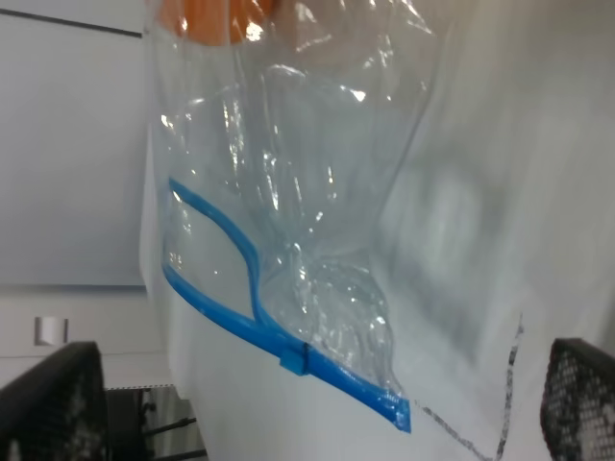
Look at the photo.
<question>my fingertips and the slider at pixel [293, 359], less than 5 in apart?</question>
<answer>yes</answer>
